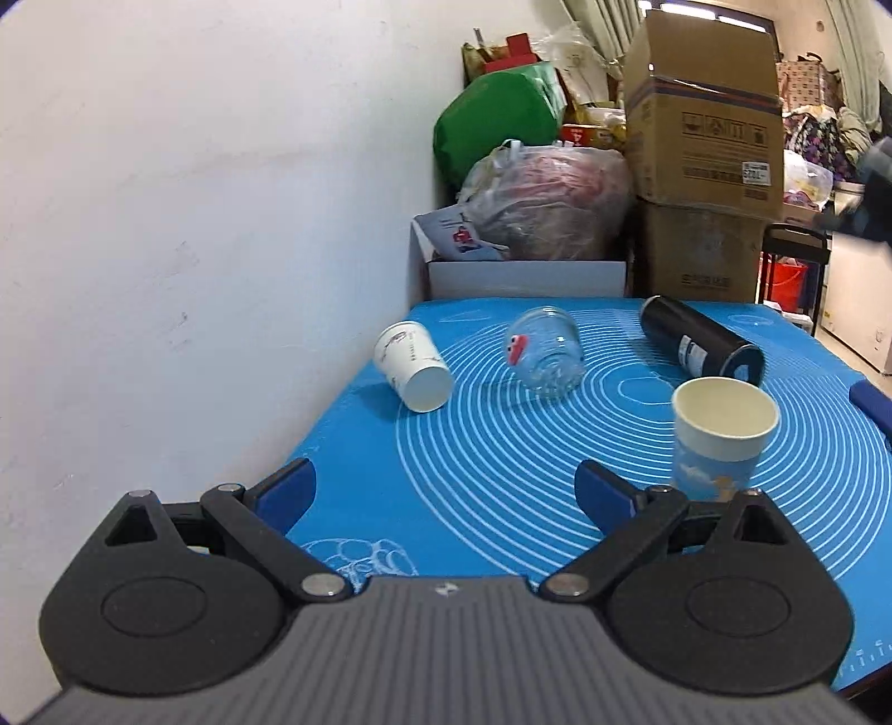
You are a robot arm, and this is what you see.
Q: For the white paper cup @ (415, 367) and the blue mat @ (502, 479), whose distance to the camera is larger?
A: the white paper cup
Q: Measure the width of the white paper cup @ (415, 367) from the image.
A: roughly 0.057 meters
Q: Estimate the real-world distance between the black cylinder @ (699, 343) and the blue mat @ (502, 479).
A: roughly 0.253 meters
